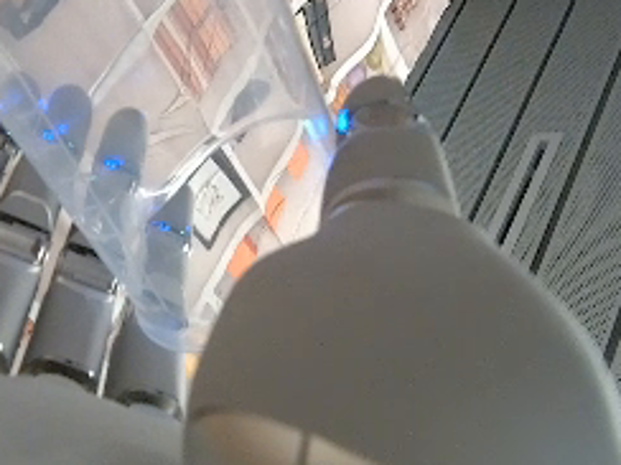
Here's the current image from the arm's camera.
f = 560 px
[request] how far away is the spot at (316, 13) from the camera in this shot
[reply] 3.0 ft
[request] how far away is the spot at (472, 72) from the camera in this shot
[reply] 7.3 ft
[request] how far away is the spot at (533, 62) from the camera in this shot
[reply] 7.0 ft
[request] how far away is the spot at (510, 19) from the camera in this shot
[reply] 7.7 ft
[request] how far away is the spot at (566, 270) from the camera in this shot
[reply] 5.3 ft
[request] how far away is the spot at (579, 120) from the camera in this shot
[reply] 6.2 ft
[request] What's the camera's distance to the spot at (530, 95)?
[reply] 6.7 ft
